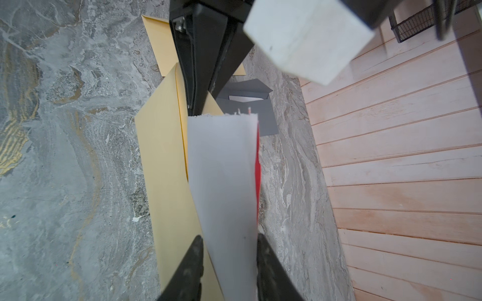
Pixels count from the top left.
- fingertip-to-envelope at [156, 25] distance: 369 millimeters
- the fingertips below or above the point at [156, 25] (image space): below
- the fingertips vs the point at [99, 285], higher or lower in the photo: higher
